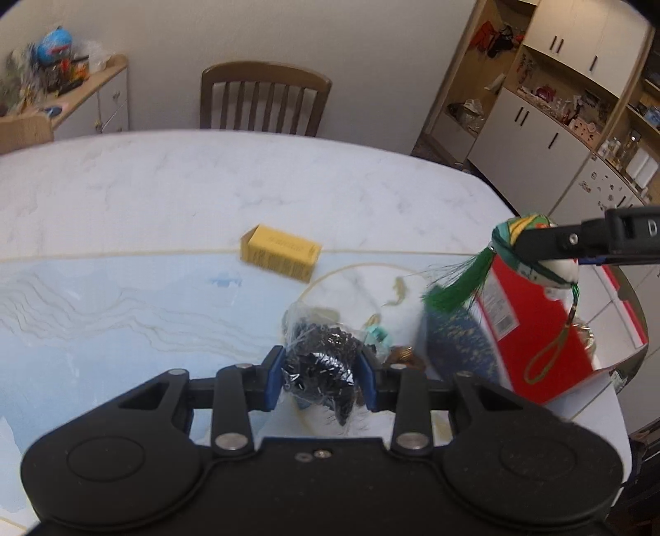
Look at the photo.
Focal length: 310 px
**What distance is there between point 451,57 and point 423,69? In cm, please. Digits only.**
15.7

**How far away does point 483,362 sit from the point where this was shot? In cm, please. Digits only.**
31.0

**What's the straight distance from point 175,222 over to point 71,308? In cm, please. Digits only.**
15.9

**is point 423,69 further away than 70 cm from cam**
yep

